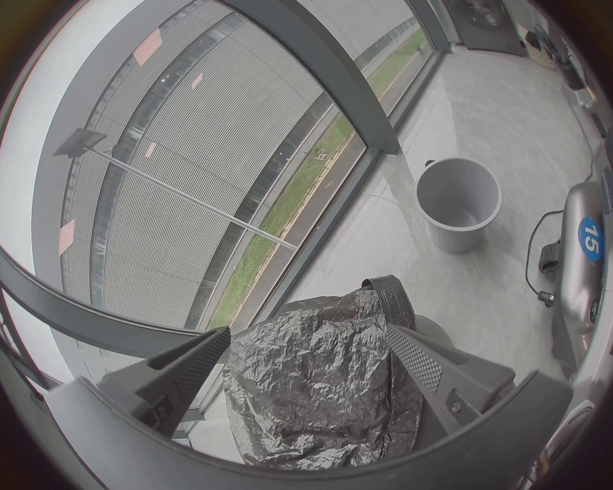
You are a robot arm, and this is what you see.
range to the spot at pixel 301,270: 85.2 centimeters
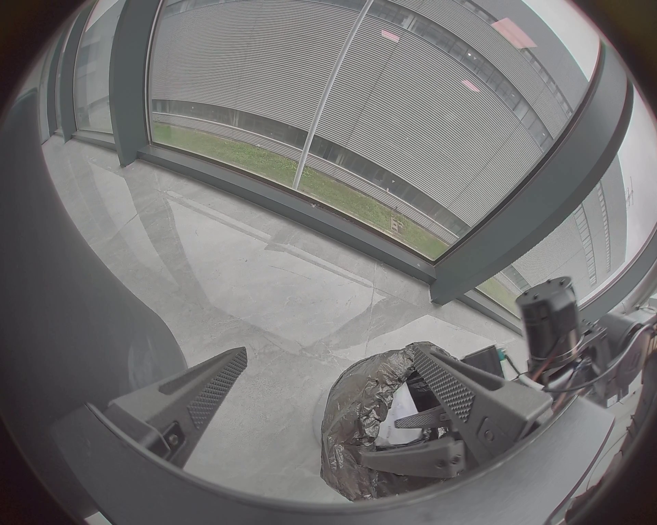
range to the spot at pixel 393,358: 18.0 centimeters
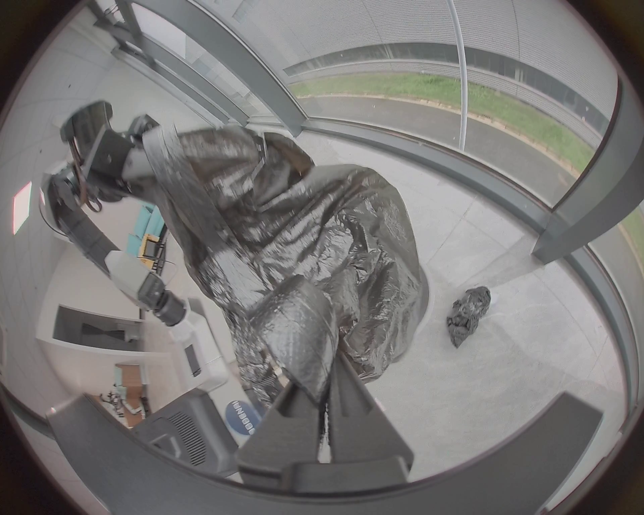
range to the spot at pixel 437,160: 51.6 centimeters
